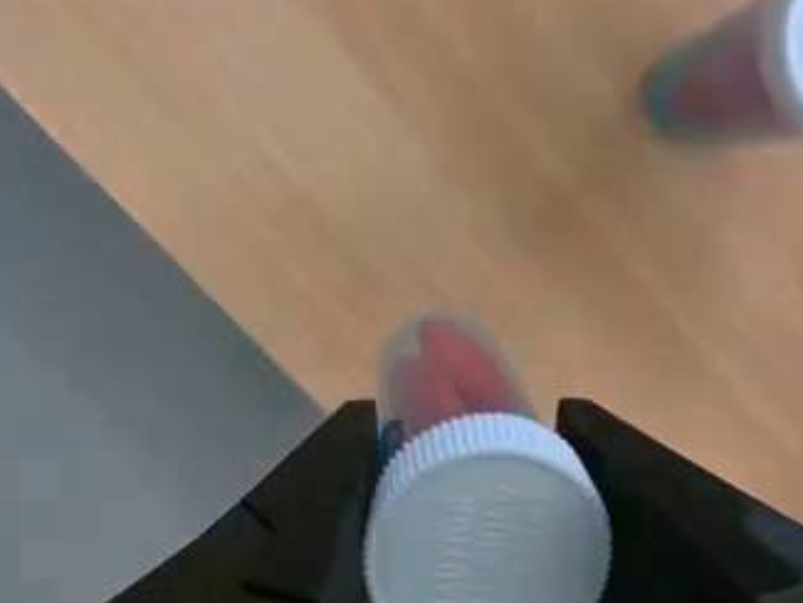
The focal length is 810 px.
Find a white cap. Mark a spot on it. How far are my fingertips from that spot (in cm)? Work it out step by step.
Where the fingertips would meet: at (484, 444), depth ≈ 10.9 cm
White cap: at (490, 535), depth ≈ 8.1 cm
Ahead = object depth - fingertip depth = 8.1 - 10.9 = -2.8 cm
Right of the fingertips ≈ -0.2 cm
Down from the fingertips ≈ 0.4 cm
Distance = sqrt(ahead^2 + right^2 + down^2) = sqrt((-2.8)^2 + (-0.2)^2 + 0.4^2) = 2.8 cm
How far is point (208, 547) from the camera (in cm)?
6.8
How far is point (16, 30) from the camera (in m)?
0.158
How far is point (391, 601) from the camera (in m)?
0.082
